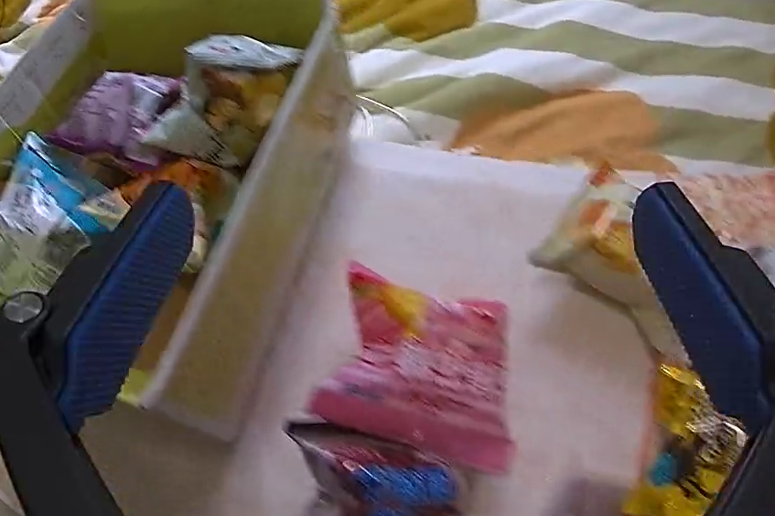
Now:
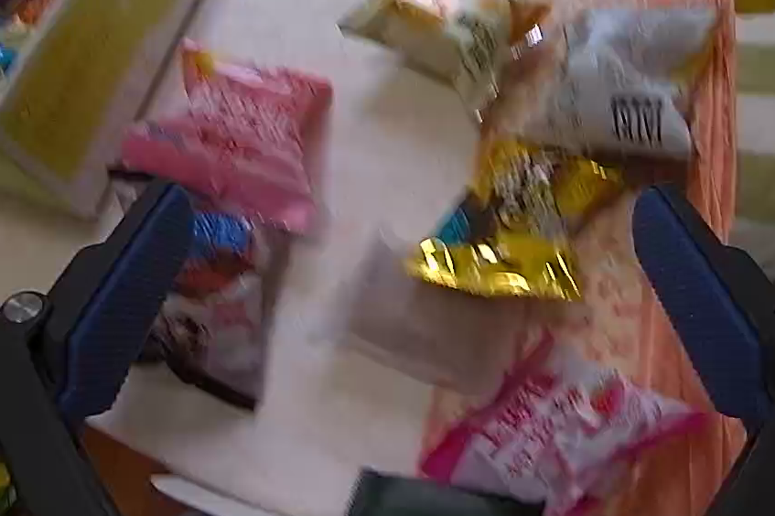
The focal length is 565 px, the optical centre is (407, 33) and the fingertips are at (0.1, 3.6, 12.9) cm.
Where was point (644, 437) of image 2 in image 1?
out of view
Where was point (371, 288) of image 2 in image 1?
out of view
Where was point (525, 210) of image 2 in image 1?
[724, 450]
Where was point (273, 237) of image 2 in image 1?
[469, 476]
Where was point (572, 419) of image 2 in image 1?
out of view
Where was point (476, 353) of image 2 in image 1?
out of view
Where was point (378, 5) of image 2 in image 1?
[572, 241]
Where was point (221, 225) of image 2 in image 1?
[432, 481]
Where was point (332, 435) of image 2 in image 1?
out of view
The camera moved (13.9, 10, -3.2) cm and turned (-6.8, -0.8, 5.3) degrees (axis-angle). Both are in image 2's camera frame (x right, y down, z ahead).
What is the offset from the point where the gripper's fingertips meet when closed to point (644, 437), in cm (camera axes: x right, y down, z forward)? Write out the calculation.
Same point in image 1: out of view, so can't triangulate
Depth by eye ≈ 17.9 cm
Right of the camera ≈ 10.1 cm
Down from the camera ≈ 17.3 cm
Offset = (right, down, depth) - fingertips = (10.1, 17.3, 17.9) - (0.1, 3.6, 12.9) = (10.0, 13.7, 5.0) cm
Between the fingers? no
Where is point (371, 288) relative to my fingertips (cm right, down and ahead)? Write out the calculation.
Same point in image 1: out of view, so can't triangulate
Depth by eye ≈ 27.1 cm
Right of the camera ≈ -1.9 cm
Down from the camera ≈ 13.2 cm
Offset = (right, down, depth) - fingertips = (-1.9, 13.2, 27.1) - (0.1, 3.6, 12.9) = (-2.0, 9.6, 14.2) cm
Between the fingers? no
